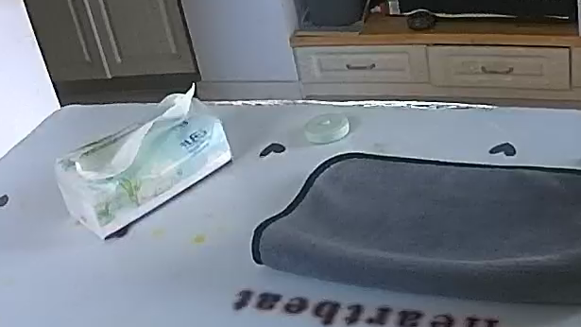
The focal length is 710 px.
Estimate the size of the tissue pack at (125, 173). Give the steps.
True span ≈ 19.1 cm
Opposite edges: (67, 207), (219, 120)
Apparent span = √((219 − 67)² + (207 − 120)²) = 175 px
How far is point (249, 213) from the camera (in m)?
0.699
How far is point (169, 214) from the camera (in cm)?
72.2
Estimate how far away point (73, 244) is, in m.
0.703
